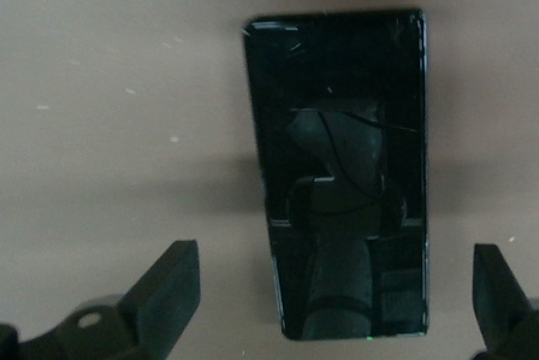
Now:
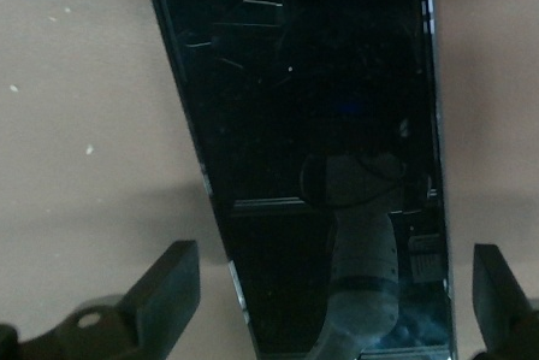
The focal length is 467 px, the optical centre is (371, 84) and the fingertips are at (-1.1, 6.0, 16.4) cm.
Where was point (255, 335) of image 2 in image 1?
[280, 287]
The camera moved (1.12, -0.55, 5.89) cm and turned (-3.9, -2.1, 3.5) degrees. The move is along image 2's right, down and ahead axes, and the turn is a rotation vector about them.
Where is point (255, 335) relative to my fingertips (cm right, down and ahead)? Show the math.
Match in image 1: (280, 287)
Lens distortion: small
With the camera's turn undone = (280, 287) rotated by (3.9, 2.1, -3.5) degrees = (311, 254)
Parallax in y = 254 - 335 = -81 px
Pixels from centre = 254 - 84 = 170 px
Depth = (focal length × move down - pixels from centre × move ahead) / parallax = (467 × (-0.55) - 170 × 5.89) / (-81) = (-256.85 - 1001.3) / (-81) = -1258.15 / (-81) = 15.5 cm
Right of the camera = (x - centre x) × depth / focal length = (255 - 371) × 15.5 / 467 = -3.9 cm
Down from the camera = (y - centre y) × depth / focal length = (335 - 84) × 15.5 / 467 = 8.3 cm
Offset = (right, down, depth) - fingertips = (-3.9, 8.3, 15.5) - (-1.1, 6.0, 16.4) = (-2.8, 2.3, -0.9) cm
If I closed now, would that point be between the fingertips? no
